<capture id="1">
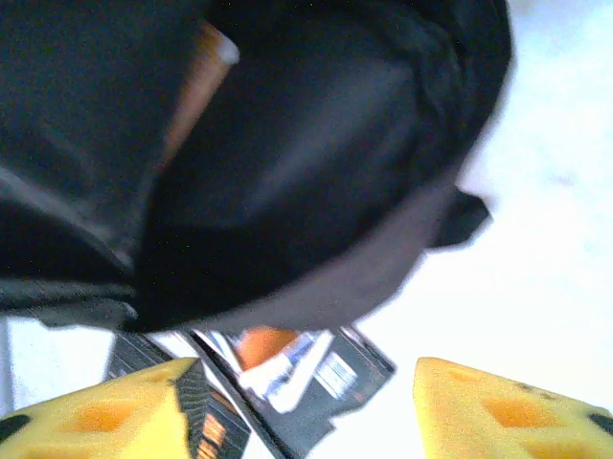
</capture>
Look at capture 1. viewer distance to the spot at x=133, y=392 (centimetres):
7.2
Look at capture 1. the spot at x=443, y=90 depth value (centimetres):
25.7
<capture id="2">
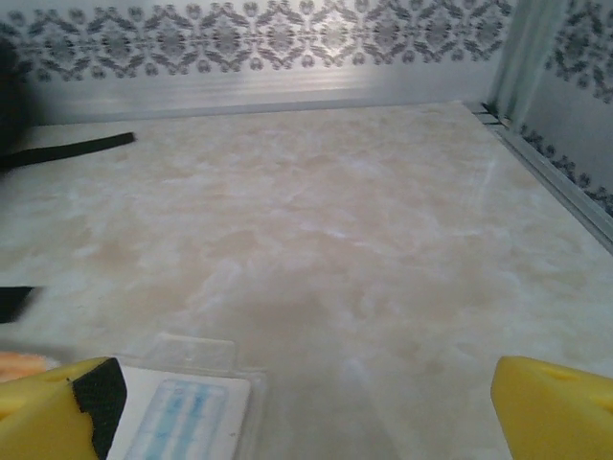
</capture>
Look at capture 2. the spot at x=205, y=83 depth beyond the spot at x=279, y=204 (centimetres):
14.1
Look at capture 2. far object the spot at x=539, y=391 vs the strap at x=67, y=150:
strap at x=67, y=150
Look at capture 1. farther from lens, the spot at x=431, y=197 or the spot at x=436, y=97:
spot at x=436, y=97
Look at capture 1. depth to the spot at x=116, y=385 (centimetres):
7.5
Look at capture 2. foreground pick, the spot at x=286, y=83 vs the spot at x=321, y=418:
spot at x=321, y=418
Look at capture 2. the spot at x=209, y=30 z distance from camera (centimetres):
40.6
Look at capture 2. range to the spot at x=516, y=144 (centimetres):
40.1
